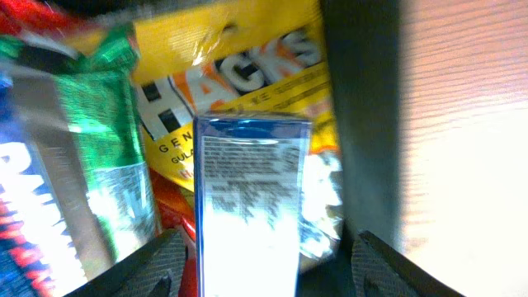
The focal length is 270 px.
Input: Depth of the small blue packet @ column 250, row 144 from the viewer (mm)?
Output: around 78 millimeters
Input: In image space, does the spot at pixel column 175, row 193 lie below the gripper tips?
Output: no
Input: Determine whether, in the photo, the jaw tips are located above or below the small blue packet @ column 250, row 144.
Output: below
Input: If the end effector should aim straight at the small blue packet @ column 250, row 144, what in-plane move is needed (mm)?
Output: left by 4 millimeters, up by 39 millimeters
